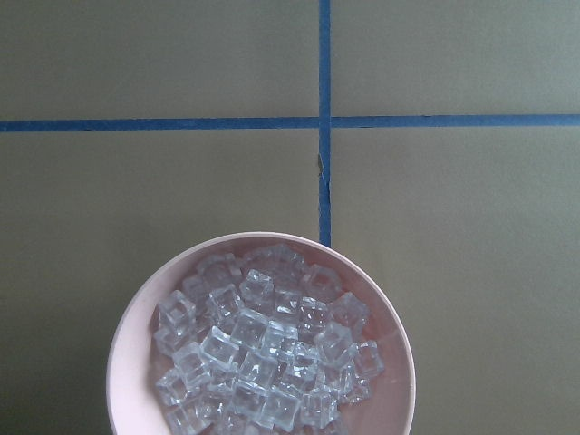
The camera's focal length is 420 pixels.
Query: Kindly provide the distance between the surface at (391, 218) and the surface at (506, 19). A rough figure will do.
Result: Approximately 0.21 m.
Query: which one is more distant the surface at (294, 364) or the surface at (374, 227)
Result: The surface at (374, 227).
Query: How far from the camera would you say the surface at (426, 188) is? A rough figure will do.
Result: Approximately 0.37 m.
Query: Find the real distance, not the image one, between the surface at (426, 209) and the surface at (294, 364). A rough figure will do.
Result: Approximately 0.17 m.
